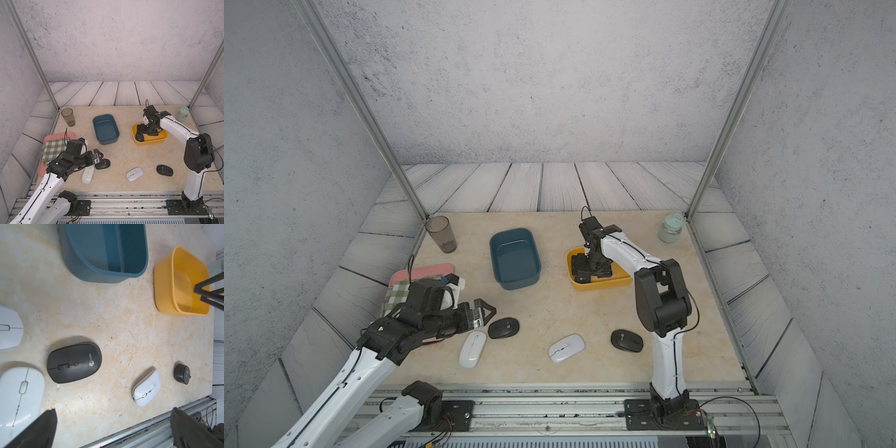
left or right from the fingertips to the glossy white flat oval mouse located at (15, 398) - Left.
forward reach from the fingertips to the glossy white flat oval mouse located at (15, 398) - 5 centimeters.
